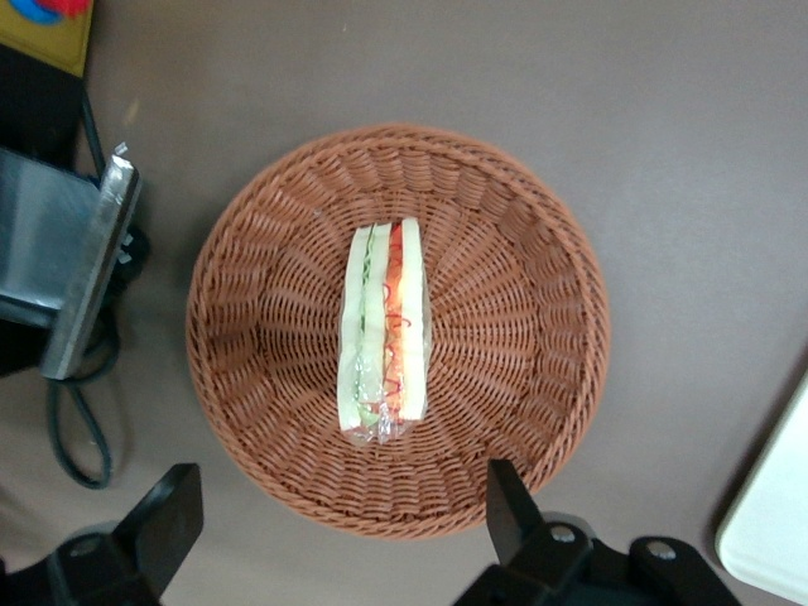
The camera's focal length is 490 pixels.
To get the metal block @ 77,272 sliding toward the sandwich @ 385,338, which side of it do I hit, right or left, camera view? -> left
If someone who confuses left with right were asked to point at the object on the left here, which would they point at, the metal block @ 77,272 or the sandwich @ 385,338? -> the sandwich
